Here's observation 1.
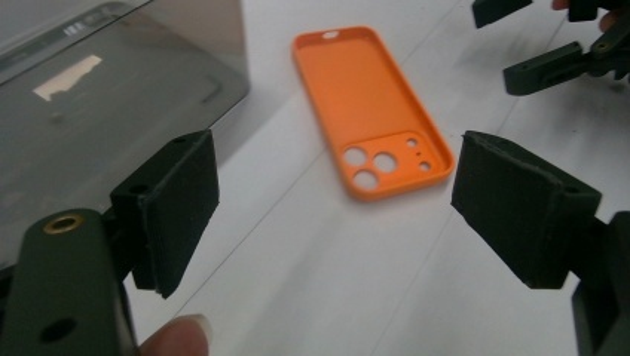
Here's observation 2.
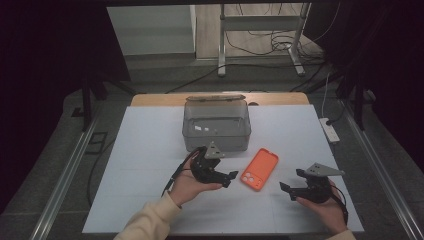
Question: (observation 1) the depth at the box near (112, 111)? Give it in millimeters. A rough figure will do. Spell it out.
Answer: Two hundred twenty-two millimetres.

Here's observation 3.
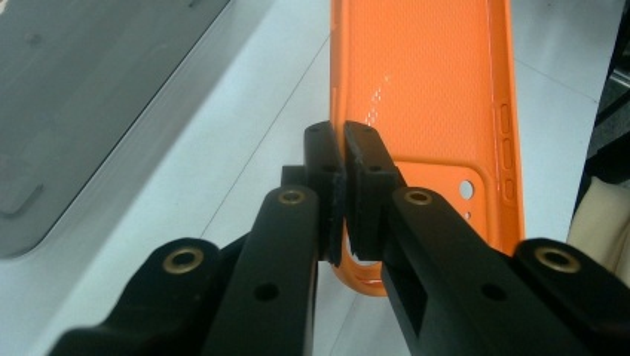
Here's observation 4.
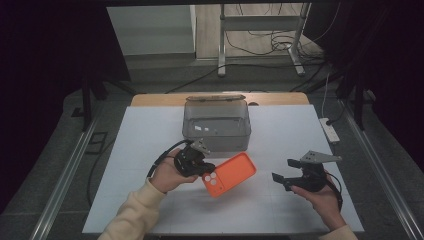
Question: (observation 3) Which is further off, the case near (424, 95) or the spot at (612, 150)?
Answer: The spot at (612, 150).

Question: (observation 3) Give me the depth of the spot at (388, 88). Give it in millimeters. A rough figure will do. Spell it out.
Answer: One hundred seventeen millimetres.

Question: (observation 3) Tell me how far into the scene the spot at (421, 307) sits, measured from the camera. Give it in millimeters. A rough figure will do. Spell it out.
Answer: Sixty-nine millimetres.

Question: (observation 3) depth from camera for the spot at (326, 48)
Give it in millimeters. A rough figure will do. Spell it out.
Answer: Two hundred twenty-five millimetres.

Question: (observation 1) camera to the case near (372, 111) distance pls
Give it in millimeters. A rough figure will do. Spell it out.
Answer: Two hundred thirty-eight millimetres.

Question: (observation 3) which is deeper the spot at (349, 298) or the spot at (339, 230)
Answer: The spot at (349, 298).

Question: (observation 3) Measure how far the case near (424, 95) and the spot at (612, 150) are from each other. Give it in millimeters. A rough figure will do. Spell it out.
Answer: Four hundred seventy-two millimetres.

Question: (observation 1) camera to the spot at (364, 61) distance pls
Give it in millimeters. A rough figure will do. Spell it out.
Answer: Two hundred sixty-five millimetres.

